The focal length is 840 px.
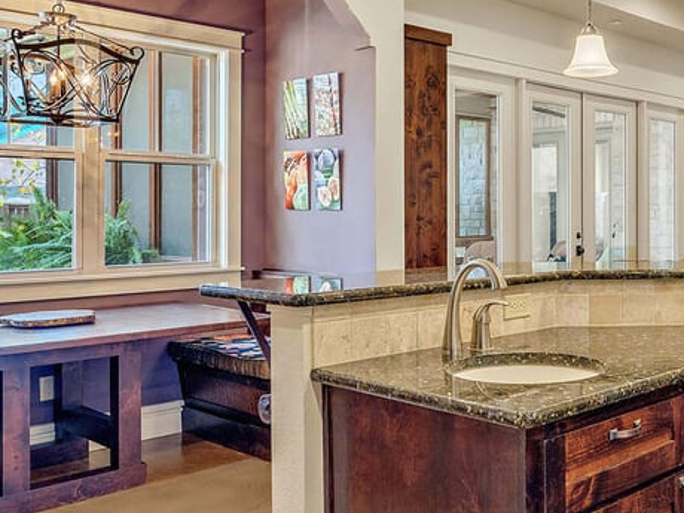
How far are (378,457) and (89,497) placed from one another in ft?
8.88

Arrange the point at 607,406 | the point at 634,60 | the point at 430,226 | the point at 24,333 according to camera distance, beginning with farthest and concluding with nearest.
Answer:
the point at 634,60 > the point at 430,226 > the point at 24,333 > the point at 607,406

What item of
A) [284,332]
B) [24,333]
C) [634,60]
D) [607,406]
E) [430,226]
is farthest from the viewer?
[634,60]

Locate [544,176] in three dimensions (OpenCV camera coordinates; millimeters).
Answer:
(1502, -594, 6069)

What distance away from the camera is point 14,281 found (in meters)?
4.94

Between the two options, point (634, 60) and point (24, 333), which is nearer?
point (24, 333)

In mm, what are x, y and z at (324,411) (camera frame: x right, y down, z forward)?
(-22, 368, 2123)

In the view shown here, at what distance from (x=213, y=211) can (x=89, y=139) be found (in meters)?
0.84

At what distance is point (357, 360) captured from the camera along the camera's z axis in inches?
86.0

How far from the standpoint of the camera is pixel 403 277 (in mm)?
2465

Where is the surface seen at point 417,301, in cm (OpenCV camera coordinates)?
(21, 12, 230)

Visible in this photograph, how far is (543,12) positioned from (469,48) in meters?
0.84

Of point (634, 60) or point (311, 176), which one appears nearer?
point (311, 176)

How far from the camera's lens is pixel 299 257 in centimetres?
533

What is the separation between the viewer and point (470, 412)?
170cm

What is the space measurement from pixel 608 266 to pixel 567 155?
3.65 metres

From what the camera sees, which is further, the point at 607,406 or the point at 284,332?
the point at 284,332

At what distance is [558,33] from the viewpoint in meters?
5.92

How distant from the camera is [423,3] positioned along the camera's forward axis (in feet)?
16.8

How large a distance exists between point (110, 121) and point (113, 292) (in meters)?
1.18

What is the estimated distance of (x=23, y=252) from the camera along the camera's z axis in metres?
5.09

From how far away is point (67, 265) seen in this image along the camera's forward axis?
518 centimetres

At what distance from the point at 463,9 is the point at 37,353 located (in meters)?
3.09
